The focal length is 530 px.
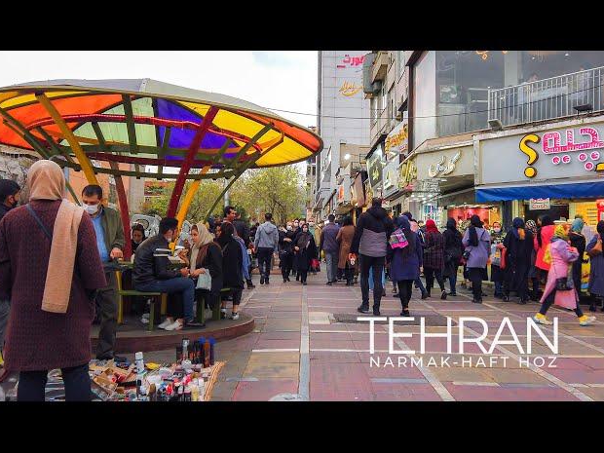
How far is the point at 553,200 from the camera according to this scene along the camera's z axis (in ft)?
43.4

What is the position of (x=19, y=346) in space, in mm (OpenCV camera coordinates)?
(-1723, 732, 3253)

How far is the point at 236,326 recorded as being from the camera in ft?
23.6

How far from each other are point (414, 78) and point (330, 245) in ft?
29.0

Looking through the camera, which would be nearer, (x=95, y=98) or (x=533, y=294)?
(x=95, y=98)

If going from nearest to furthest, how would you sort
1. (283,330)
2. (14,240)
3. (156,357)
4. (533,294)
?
(14,240), (156,357), (283,330), (533,294)

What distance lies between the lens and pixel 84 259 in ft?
11.1

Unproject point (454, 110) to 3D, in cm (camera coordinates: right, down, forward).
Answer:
(475, -361, 1666)

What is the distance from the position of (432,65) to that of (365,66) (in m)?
15.0

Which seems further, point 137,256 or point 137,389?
point 137,256

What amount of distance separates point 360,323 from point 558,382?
11.7 ft

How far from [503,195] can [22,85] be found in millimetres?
11269

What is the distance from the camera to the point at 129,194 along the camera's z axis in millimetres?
63229

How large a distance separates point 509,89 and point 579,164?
11.7ft

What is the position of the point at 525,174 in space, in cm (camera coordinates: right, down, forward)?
(555, -128, 1329)

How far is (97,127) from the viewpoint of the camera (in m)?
7.90

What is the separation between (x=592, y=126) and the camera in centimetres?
1228

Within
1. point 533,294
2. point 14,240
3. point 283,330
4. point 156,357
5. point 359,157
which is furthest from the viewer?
point 359,157

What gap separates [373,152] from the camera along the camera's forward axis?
93.9ft

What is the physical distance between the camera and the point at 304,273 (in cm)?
1518

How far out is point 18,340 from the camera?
3.26m

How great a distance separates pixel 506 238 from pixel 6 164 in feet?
115

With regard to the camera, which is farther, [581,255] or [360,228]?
[581,255]
